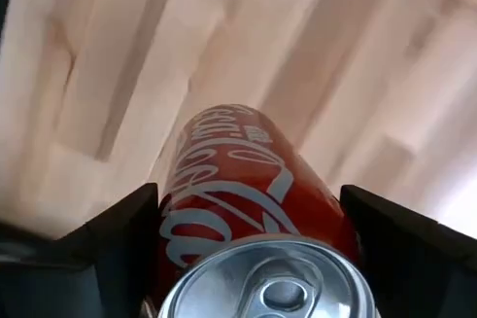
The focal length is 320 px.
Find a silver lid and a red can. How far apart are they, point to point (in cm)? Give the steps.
Silver lid: at (277, 277), depth: about 7.2 cm
Red can: at (247, 191), depth: about 8.0 cm
Difference across the image: about 2.0 cm
Depth difference = 8.0 - 7.2 = 0.8 cm
Distance = sqrt(difference across the image^2 + depth difference^2) = sqrt(2.0^2 + 0.8^2) = 2.2 cm
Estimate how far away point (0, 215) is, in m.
0.255
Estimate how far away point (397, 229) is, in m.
0.076
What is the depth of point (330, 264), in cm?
7.2
